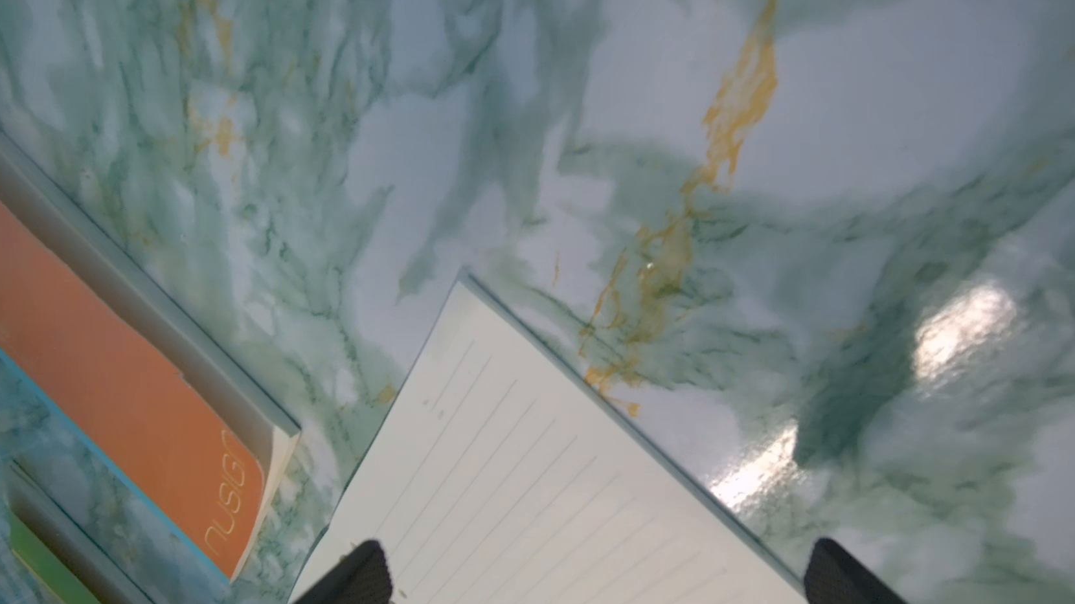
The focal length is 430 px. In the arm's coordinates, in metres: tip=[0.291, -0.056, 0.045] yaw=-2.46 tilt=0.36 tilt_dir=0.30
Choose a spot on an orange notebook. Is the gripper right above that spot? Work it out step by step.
Orange notebook: at (92, 364)
Where the gripper would land: (623, 461)
Offset right in the image ≈ -0.259 m
Offset up in the image ≈ -0.010 m (measured in the arm's xy plane; from this camera angle, the point appears above the landing spot)
Image right, in the arm's axes = (cos(yaw), sin(yaw)) = (cos(-2.46), sin(-2.46)) = (-0.777, -0.630)
Image up, in the arm's axes = (-sin(yaw), cos(yaw)) = (0.630, -0.777)
Move = offset right × image right + offset up × image up = -0.259 × (-0.777, -0.630) + (-0.010) × (0.630, -0.777) = (0.195, 0.171) m
New position = tip + move = (0.291, -0.056) + (0.195, 0.171) = (0.486, 0.115) m
Distance to move = √(0.195² + 0.171²) = 0.259 m
Lined up (within 0.02 m)? 0.259 ≥ 0.02, so no
